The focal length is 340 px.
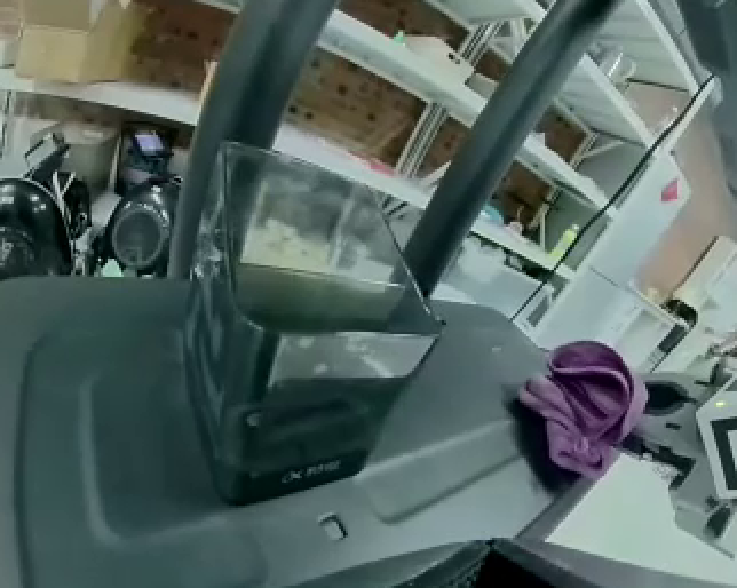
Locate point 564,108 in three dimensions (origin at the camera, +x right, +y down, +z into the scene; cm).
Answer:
(107.6, -118.5, 181.1)

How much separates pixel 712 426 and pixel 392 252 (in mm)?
194

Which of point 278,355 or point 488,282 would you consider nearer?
point 278,355

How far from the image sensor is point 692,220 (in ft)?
8.16

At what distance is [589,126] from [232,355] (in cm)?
252.3

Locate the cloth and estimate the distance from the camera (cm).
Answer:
[584, 401], 21.1 cm

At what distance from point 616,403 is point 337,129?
6.103 feet

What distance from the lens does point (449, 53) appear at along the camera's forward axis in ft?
4.27

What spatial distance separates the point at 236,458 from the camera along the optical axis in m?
0.11

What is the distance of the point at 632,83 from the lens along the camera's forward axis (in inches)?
65.58

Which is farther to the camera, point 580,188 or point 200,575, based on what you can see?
point 580,188

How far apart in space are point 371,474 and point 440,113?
1930mm

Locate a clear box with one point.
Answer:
[296,337]

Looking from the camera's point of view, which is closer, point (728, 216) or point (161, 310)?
point (161, 310)

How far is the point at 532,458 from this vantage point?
20.6cm

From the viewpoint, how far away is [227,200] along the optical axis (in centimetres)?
12.2

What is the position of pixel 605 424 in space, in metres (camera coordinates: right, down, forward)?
(0.160, 0.086, 0.186)

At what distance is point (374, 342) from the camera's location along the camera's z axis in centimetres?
10.9

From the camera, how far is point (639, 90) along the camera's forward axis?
161.5 centimetres
